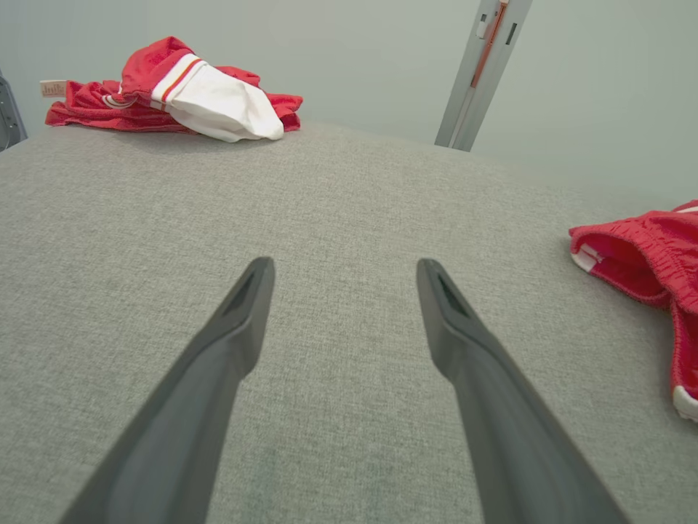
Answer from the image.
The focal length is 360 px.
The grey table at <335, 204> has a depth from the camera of 285 mm.
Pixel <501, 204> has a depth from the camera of 332 mm.
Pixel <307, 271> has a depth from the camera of 227 mm.
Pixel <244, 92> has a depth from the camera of 329 mm.
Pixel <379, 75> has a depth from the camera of 681 mm.
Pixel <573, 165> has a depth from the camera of 754 mm.
